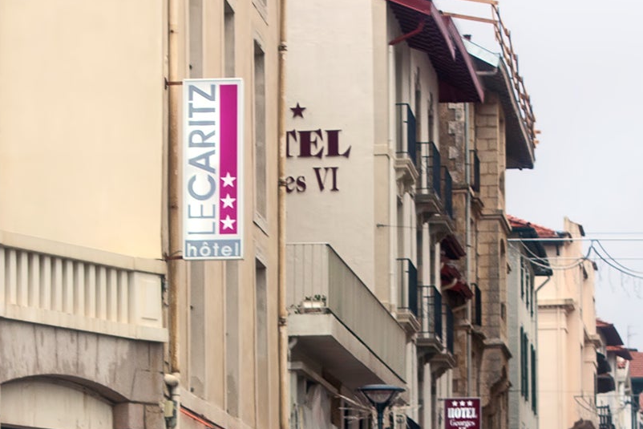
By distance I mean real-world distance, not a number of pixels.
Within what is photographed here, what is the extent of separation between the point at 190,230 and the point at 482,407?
114 ft

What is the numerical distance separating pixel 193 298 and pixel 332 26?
1595 centimetres

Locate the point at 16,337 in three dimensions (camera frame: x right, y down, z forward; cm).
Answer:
(-298, 121, 1975)

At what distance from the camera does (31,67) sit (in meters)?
23.1

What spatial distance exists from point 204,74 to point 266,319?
4876 mm

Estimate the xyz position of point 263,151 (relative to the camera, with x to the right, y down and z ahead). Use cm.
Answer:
(-83, -91, 2913)

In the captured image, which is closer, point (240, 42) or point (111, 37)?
point (111, 37)

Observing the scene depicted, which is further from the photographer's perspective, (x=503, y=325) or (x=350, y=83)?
(x=503, y=325)

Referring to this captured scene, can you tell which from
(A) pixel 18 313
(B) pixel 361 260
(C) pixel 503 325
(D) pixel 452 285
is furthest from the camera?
(C) pixel 503 325

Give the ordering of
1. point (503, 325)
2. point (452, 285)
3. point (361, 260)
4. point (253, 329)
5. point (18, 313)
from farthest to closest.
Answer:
1. point (503, 325)
2. point (452, 285)
3. point (361, 260)
4. point (253, 329)
5. point (18, 313)

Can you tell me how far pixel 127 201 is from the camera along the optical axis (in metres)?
22.5

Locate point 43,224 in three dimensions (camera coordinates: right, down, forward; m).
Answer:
(-3.13, 0.12, 22.82)

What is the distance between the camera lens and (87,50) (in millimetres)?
22955

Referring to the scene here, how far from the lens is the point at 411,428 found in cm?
4240

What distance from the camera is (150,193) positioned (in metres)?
22.5

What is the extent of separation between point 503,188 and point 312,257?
28328 mm

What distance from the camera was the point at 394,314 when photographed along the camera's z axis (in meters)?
41.0

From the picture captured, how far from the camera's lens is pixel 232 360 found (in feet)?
87.6

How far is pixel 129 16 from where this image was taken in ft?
75.2

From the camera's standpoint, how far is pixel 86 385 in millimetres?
20866

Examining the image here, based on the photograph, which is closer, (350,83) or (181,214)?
(181,214)

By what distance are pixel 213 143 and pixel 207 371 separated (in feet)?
11.4

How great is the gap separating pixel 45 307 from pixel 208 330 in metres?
4.81
